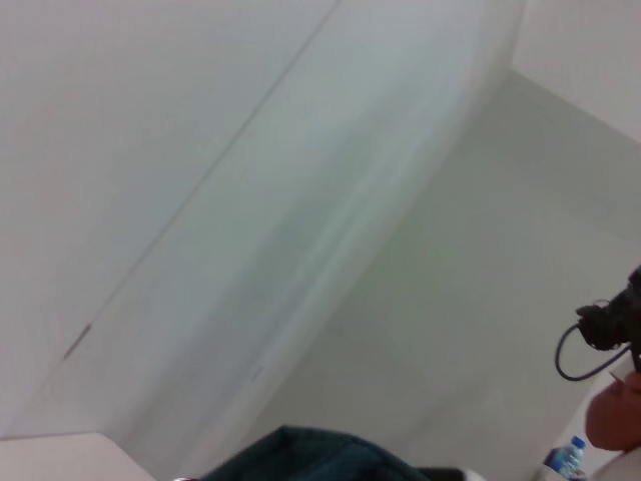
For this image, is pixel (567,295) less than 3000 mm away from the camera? yes
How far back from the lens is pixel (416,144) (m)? 1.311 m
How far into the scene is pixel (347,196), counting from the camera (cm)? 110.9 cm
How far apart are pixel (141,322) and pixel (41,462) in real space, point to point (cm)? 18.1 cm
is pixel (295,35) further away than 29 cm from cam yes
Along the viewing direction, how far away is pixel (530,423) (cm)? 161.4 cm
